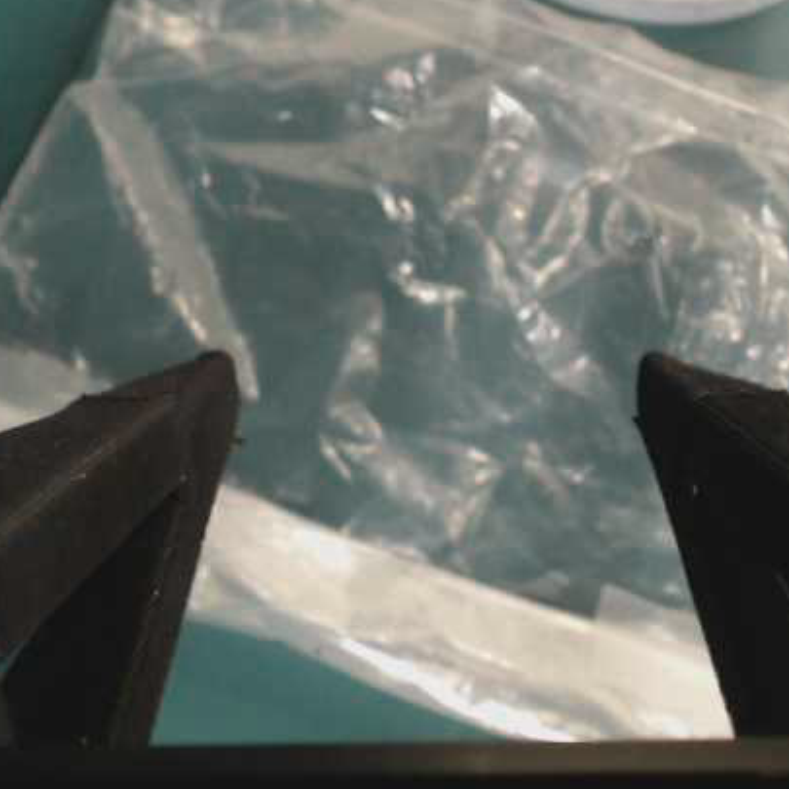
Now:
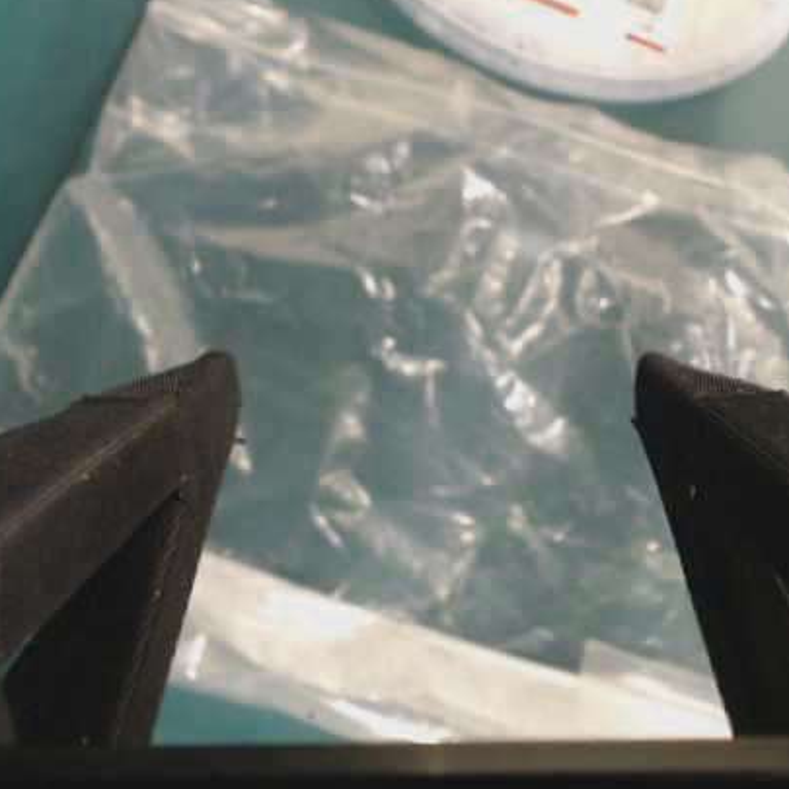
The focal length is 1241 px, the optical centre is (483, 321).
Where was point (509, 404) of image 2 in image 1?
[531, 337]
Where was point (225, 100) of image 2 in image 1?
[239, 5]
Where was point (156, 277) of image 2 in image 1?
[164, 190]
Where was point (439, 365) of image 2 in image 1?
[459, 293]
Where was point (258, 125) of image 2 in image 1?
[274, 33]
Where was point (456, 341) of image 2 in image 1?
[477, 270]
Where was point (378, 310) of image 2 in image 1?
[397, 233]
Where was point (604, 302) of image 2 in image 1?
[634, 235]
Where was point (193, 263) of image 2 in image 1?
[203, 177]
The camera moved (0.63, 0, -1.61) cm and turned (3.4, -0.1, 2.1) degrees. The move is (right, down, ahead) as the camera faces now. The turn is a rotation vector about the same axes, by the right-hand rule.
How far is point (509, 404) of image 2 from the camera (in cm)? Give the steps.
Same point in image 1: (531, 337)
Lens distortion: small
Corrected for the turn = (531, 337) rotated by (-3.4, 0.1, -2.1) degrees = (535, 409)
Shift in x = 535 - 509 = 26 px
Pixels from centre = 535 - 483 = 52 px
Depth = (focal length * move right - pixels from centre * move ahead) / shift = (1241 * 0.63 - 52 * (-1.61)) / 26 = (781.83 - (-83.72)) / 26 = 865.55 / 26 = 33.3 cm
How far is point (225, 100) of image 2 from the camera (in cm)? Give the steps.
Same point in image 1: (239, 5)
Lens distortion: small
Corrected for the turn = (239, 5) rotated by (-3.4, 0.1, -2.1) degrees = (234, 91)
Shift in x = 234 - 225 = 9 px, too small to triangulate
Estimated depth: about 36.2 cm
